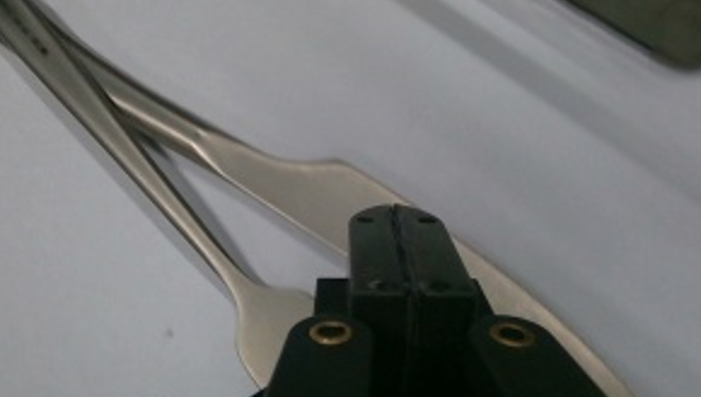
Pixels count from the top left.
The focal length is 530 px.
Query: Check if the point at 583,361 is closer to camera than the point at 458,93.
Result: Yes.
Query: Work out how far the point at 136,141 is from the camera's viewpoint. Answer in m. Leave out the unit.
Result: 0.145
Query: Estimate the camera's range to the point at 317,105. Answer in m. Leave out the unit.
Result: 0.148
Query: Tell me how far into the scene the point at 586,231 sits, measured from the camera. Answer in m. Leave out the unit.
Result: 0.128
